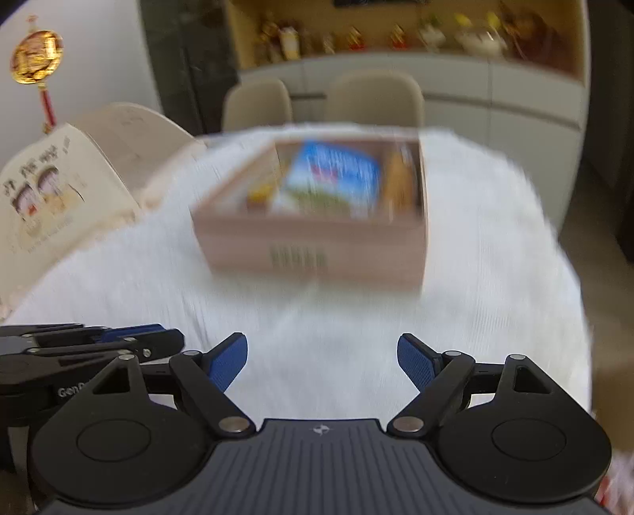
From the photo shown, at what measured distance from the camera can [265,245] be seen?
238 millimetres

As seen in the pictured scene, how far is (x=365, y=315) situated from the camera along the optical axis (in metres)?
0.213

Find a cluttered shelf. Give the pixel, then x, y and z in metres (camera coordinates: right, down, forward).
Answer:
(396,35), at (0.364, -1.108, 1.061)

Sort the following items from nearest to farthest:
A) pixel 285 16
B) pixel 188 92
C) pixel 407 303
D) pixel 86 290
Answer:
pixel 407 303, pixel 86 290, pixel 285 16, pixel 188 92

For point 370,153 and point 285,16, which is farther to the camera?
point 285,16

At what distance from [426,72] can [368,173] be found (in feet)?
3.408

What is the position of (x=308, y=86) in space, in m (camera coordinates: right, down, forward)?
(-0.055, -0.867, 1.232)

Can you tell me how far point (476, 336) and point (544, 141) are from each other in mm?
1198

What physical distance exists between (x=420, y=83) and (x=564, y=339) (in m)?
1.195

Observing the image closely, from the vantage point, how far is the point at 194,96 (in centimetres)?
157.0

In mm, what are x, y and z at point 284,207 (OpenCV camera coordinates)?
(-29, -49, 237)

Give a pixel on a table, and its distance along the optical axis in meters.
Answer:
(495, 277), 0.221 meters

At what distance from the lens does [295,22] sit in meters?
1.226

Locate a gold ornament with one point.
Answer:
[35, 57]

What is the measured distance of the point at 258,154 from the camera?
356mm

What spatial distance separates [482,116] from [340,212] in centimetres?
114.9

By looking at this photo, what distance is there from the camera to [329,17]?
1.150 metres

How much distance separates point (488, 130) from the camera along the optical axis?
98.1cm

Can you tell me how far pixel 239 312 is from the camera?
0.762 feet

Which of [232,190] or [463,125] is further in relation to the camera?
[463,125]
